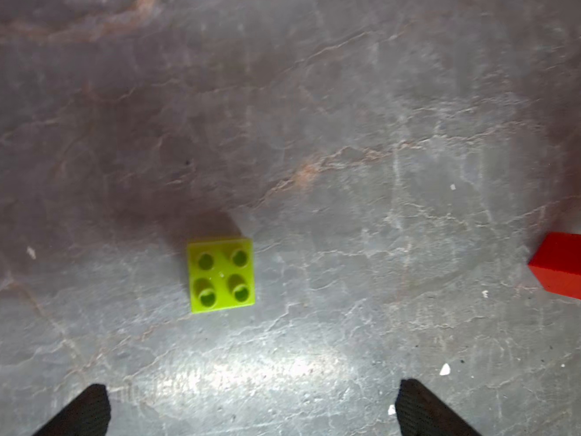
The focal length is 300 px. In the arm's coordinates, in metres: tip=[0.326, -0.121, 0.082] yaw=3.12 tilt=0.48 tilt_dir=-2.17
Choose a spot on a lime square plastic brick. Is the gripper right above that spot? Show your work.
Lime square plastic brick: pixel (220, 259)
Going straight down, the gripper lands at: (218, 318)
Error right in the image ≈ -0.003 m
Error up in the image ≈ 0.034 m
Image right, in the arm's axes = (cos(yaw), sin(yaw)) = (cos(3.12), sin(3.12)) = (-1.000, 0.022)
Image up, in the arm's axes = (-sin(yaw), cos(yaw)) = (-0.022, -1.000)
Move = error right × image right + error up × image up = -0.003 × (-1.000, 0.022) + 0.034 × (-0.022, -1.000) = (0.002, -0.034) m
Goal = tip + move = (0.326, -0.121) + (0.002, -0.034) = (0.328, -0.155) m
Distance to move = √(0.002² + (-0.034)²) = 0.034 m
Lined up (within 0.02 m)? 0.034 ≥ 0.02, so no
